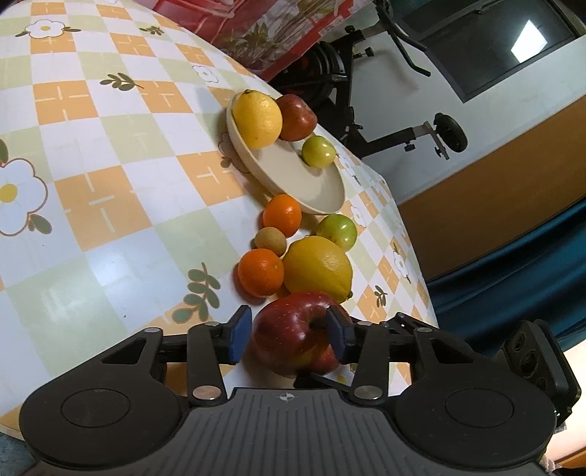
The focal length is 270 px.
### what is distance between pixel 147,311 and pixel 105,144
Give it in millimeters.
130 millimeters

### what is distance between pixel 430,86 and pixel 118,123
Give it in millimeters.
1561 millimeters

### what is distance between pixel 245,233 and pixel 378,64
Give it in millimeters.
1565 millimeters

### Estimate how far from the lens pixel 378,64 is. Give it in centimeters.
125.6 centimeters

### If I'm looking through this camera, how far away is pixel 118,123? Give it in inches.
7.0 inches

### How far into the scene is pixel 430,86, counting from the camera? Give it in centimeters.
115.8 centimeters

